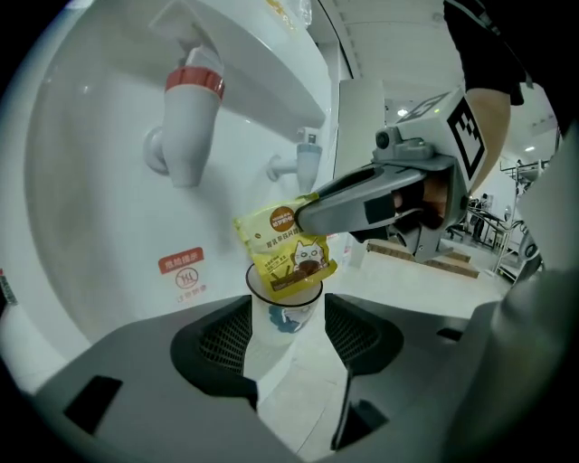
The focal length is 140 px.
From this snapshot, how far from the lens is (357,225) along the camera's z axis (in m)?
0.099

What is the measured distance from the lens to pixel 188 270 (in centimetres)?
9.9

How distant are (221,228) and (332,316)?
0.119 metres

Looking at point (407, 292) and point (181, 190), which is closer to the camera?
point (181, 190)

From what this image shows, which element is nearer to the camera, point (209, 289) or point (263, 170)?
point (209, 289)

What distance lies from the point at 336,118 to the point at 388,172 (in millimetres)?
1516

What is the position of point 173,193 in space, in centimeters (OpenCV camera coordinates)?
(-8.3, -2.7, 7.8)

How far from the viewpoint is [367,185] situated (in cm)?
9.3

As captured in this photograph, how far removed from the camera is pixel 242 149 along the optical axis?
118mm

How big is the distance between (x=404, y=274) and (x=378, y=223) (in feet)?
6.750

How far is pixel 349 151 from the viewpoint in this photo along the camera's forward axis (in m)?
1.132

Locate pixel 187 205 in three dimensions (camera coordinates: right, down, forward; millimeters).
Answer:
(-79, -19, 89)

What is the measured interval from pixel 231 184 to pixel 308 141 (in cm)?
8.8

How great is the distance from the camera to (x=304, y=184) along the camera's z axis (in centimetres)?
13.9

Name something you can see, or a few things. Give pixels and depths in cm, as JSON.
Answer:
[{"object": "sachet", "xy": [283, 250], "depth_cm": 12.4}, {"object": "cup", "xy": [281, 315], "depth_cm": 11.3}]

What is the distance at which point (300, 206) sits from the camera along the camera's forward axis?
11.9 cm

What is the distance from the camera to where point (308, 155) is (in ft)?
0.412

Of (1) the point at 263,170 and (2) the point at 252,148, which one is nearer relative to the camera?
(2) the point at 252,148
